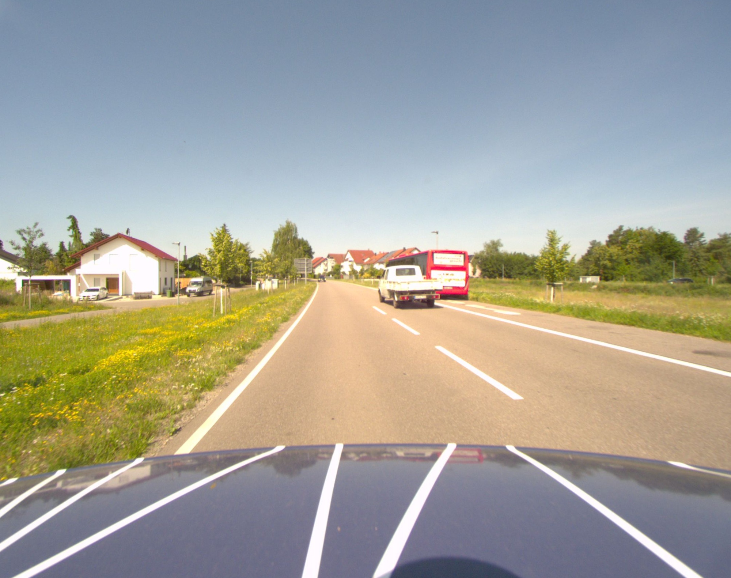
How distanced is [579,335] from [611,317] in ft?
11.7

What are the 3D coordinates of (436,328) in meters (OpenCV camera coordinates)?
(2.10, 1.19, 10.35)

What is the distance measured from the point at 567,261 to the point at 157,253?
45372 millimetres

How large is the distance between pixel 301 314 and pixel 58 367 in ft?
27.4

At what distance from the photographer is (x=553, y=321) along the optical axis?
1221 centimetres

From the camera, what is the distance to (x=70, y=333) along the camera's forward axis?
11.6 m

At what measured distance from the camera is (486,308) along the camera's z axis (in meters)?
16.6

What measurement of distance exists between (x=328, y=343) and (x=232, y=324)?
4.08 meters

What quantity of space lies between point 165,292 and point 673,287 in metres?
76.0

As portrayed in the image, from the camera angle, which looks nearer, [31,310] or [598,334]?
[598,334]

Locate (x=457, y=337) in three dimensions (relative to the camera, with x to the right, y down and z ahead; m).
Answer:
(2.34, 1.24, 8.96)

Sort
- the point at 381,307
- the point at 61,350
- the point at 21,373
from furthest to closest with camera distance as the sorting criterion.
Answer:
the point at 381,307, the point at 61,350, the point at 21,373

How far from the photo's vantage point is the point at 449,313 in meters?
14.1

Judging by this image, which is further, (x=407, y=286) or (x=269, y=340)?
(x=407, y=286)

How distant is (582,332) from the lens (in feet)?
32.2

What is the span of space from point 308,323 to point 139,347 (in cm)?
522

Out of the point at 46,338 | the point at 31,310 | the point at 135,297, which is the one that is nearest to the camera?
the point at 46,338

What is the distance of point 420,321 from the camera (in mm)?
11849

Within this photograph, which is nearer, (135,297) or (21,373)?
(21,373)

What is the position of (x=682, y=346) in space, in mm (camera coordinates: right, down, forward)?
(6989, 1265, 8032)

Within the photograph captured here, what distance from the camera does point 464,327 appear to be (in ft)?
34.4

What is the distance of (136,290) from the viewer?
138 ft

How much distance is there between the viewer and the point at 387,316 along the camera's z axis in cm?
1352
